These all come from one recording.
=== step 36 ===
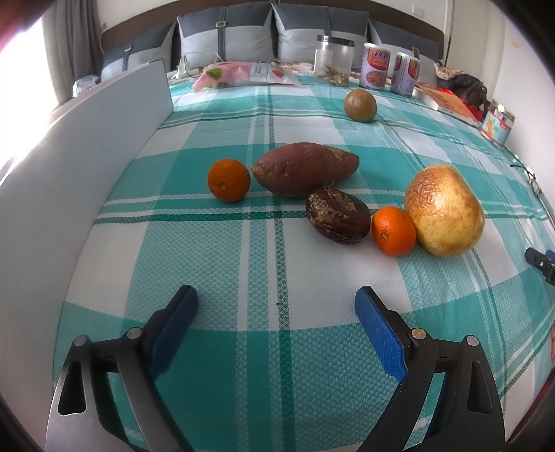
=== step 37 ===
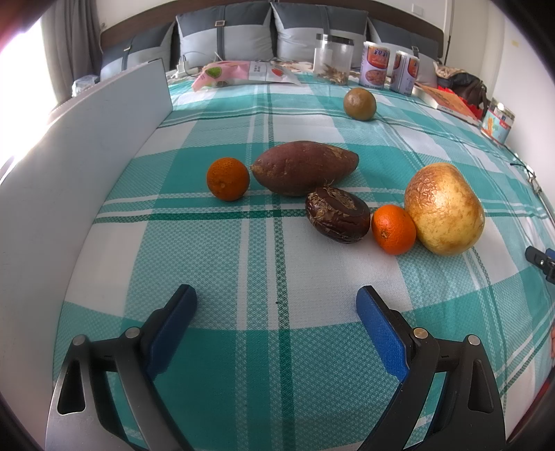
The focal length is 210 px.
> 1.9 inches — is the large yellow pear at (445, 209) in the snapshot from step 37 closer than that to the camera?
no
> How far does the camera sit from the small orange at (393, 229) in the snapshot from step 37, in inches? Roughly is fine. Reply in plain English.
Estimated at 5 inches.
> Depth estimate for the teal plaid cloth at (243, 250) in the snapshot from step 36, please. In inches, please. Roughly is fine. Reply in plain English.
5 inches from the camera.
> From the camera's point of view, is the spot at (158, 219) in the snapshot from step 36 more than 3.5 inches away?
yes
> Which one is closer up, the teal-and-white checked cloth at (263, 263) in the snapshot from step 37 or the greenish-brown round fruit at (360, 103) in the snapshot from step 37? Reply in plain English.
Pretty sure it's the teal-and-white checked cloth.
